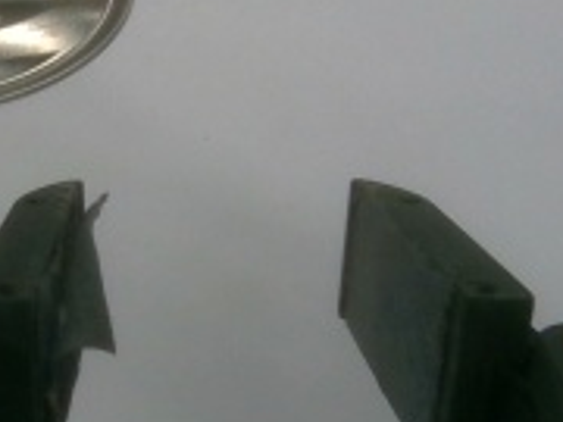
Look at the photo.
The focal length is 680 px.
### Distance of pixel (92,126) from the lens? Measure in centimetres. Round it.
25 centimetres

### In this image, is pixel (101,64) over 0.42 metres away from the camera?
no

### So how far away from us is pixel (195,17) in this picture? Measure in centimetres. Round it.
30 centimetres

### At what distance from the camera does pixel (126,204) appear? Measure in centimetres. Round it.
23 centimetres

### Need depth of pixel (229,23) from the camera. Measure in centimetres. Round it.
30 centimetres

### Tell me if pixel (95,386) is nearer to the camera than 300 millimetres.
yes

